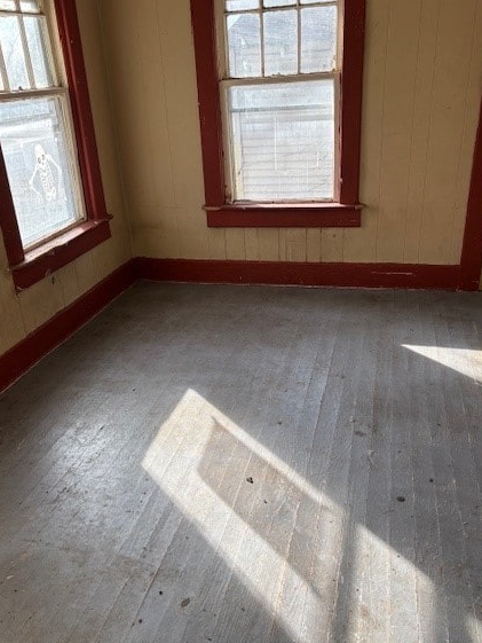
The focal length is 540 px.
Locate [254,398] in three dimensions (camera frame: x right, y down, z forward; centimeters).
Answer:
(7, 40, 282)

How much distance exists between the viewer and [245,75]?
12.0ft

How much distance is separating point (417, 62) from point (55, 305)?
9.18 ft

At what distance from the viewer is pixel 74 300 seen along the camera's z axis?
3652 millimetres

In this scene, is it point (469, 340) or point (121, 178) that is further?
point (121, 178)

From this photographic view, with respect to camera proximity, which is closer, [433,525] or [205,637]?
[205,637]

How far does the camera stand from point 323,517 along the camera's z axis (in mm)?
2057

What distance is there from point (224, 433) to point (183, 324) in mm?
1272

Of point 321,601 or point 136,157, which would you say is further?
point 136,157

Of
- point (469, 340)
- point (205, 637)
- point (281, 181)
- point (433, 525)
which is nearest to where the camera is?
point (205, 637)

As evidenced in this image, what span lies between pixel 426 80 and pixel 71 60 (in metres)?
2.30

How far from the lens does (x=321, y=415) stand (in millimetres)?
2655

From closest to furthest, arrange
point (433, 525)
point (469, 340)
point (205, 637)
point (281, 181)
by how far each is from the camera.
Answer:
point (205, 637) < point (433, 525) < point (469, 340) < point (281, 181)

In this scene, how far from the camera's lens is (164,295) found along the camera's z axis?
418 centimetres

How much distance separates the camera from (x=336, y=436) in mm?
2502

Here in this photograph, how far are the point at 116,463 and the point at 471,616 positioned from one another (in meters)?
1.48

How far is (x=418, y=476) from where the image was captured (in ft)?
7.30

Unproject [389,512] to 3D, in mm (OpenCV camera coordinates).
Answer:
(567, 727, 2054)

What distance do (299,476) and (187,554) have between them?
1.91ft

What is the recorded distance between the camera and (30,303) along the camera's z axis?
322 centimetres

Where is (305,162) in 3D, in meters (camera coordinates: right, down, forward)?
(0.46, -1.13, 3.79)

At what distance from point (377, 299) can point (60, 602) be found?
284cm

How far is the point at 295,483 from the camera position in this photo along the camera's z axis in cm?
224
